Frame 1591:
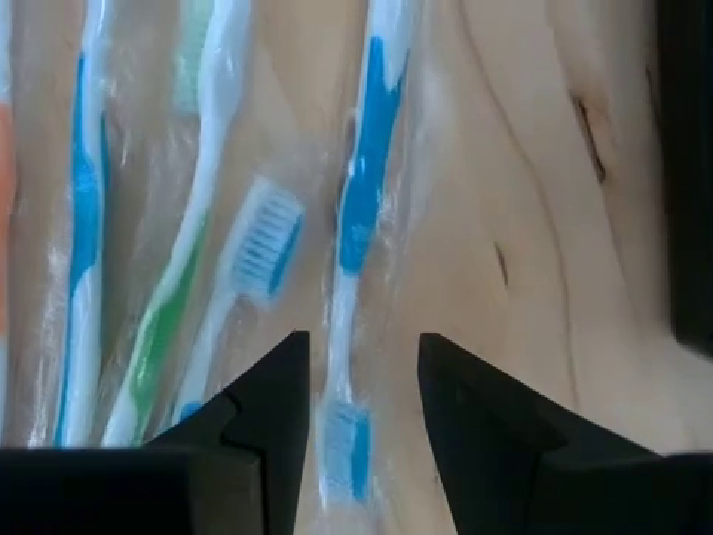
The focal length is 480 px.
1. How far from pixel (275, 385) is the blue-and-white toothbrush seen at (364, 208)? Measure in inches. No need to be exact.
3
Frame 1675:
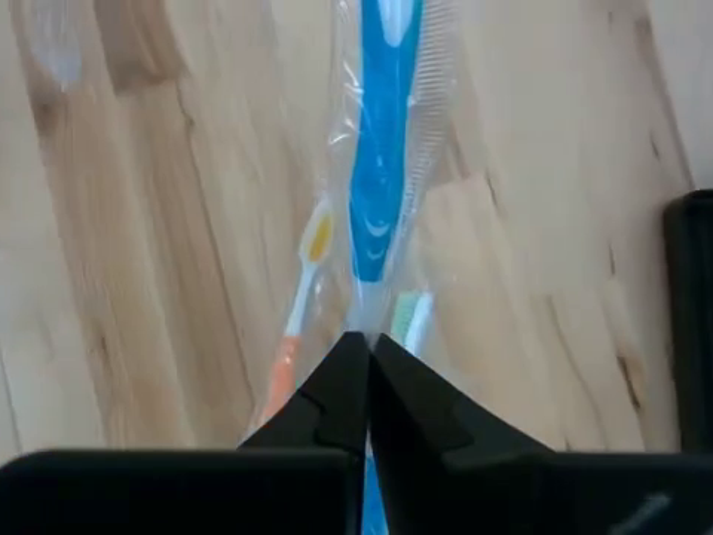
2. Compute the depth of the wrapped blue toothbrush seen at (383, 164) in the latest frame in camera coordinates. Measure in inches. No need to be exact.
9
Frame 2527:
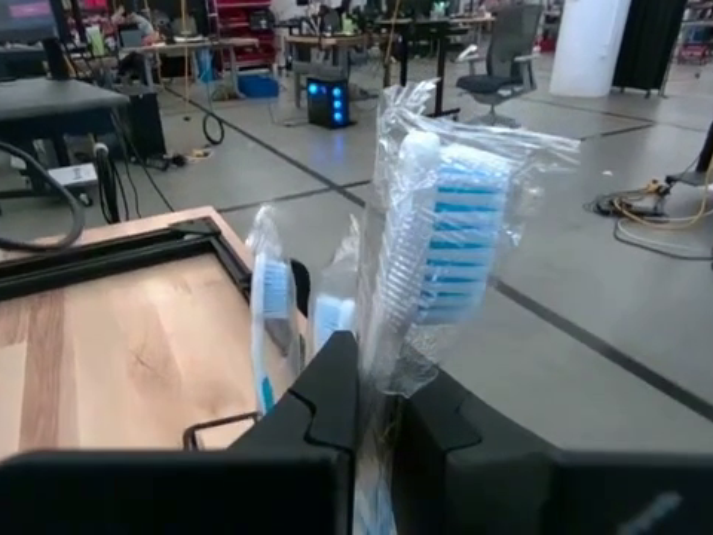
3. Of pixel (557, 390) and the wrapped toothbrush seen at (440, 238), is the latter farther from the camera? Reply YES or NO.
NO
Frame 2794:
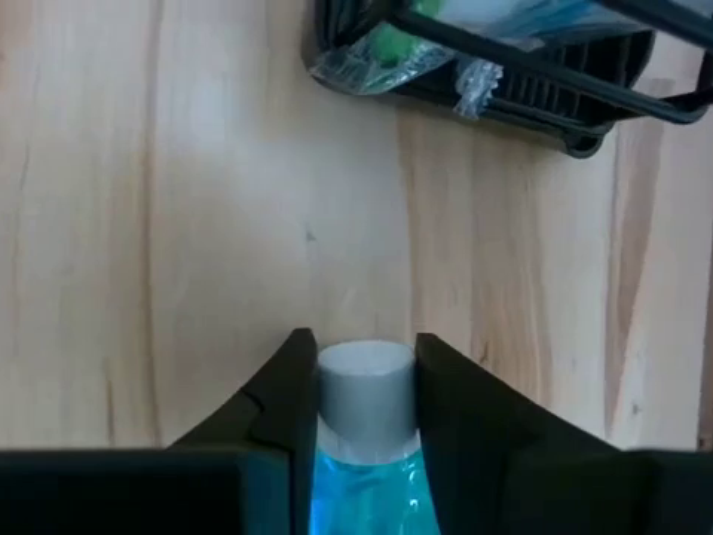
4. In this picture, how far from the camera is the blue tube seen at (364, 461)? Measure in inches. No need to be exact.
4
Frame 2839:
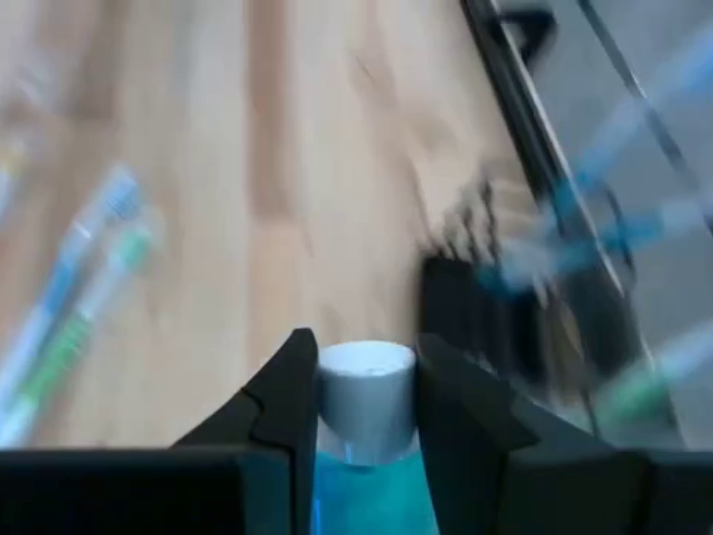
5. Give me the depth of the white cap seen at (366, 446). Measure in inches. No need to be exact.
4
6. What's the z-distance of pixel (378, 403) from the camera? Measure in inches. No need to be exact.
4
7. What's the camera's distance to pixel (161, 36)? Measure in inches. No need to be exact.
16
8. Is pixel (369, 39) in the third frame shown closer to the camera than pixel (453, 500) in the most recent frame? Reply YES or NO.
NO
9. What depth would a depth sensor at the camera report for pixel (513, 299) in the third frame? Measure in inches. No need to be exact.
83
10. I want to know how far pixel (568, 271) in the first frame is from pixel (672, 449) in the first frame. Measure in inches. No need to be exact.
3
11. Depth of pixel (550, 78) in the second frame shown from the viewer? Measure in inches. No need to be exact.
9
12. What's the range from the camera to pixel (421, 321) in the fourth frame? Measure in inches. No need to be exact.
5
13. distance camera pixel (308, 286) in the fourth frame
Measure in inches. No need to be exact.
4
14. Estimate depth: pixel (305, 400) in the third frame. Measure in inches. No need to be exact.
3
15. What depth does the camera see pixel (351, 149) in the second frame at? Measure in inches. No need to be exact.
9
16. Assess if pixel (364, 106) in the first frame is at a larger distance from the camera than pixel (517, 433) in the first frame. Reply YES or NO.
YES
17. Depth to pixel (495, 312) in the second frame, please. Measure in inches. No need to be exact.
9
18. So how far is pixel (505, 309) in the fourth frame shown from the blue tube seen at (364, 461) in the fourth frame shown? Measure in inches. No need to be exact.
2
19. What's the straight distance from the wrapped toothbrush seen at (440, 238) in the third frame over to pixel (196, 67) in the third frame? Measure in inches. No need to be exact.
254
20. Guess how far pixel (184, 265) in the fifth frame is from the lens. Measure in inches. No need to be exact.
12
